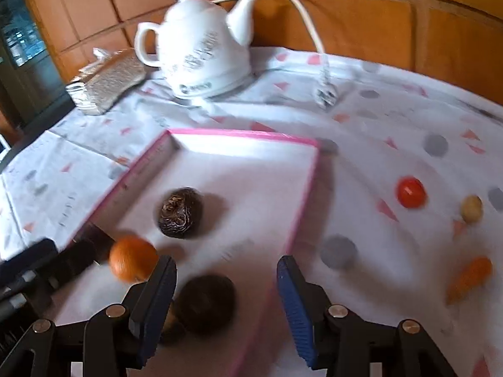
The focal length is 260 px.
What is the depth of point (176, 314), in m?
0.154
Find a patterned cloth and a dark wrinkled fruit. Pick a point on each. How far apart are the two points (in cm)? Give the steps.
Patterned cloth: at (384, 259), depth ≈ 16.5 cm
Dark wrinkled fruit: at (179, 218), depth ≈ 21.1 cm
Offset across the image ≈ 16.2 cm
Depth offset = 21.1 − 16.5 = 4.6 cm
Total distance = √(offset across the image² + depth offset²) = √(16.2² + 4.6²) = 16.8 cm
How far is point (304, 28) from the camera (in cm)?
37.3
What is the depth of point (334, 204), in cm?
21.0
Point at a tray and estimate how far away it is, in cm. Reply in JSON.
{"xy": [253, 178], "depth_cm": 25.4}
